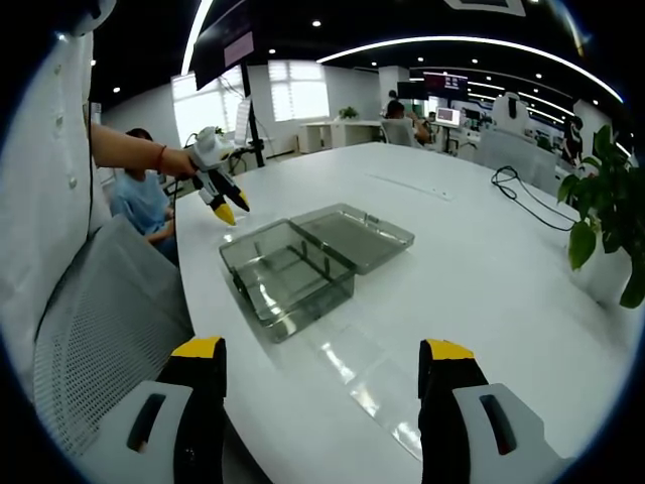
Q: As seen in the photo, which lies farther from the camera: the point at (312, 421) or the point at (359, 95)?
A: the point at (359, 95)
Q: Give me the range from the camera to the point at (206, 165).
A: 13.4 in
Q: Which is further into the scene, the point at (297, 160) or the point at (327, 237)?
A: the point at (297, 160)
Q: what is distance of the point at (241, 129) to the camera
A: 34.3 in
